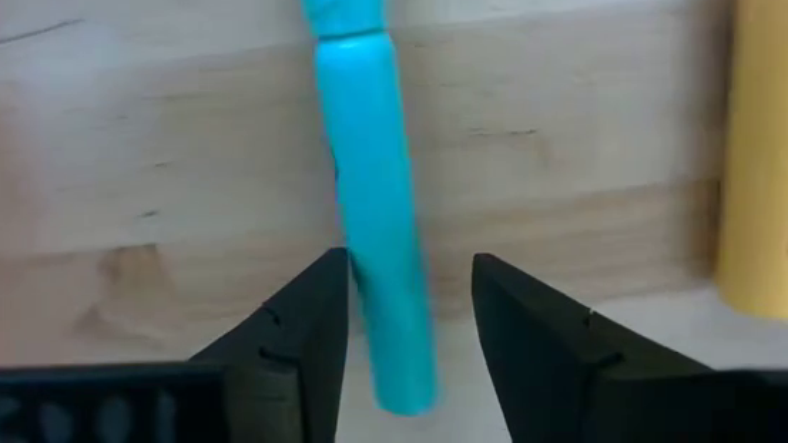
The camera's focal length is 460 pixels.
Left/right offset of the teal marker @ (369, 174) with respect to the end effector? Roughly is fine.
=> The left/right displacement of the teal marker @ (369, 174) relative to the tool tip is 0.01 meters to the left.
